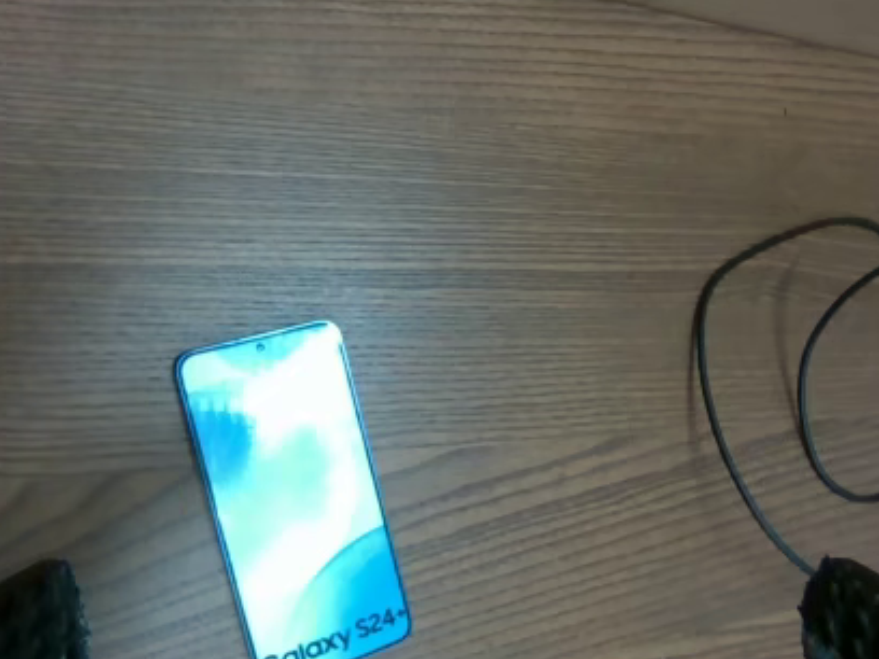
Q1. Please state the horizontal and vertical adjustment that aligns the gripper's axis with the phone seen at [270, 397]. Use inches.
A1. Left 2.7 in / down 3.3 in.

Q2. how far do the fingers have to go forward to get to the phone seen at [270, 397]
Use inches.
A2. Approximately 8.0 in.

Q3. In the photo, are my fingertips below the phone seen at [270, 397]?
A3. Yes.

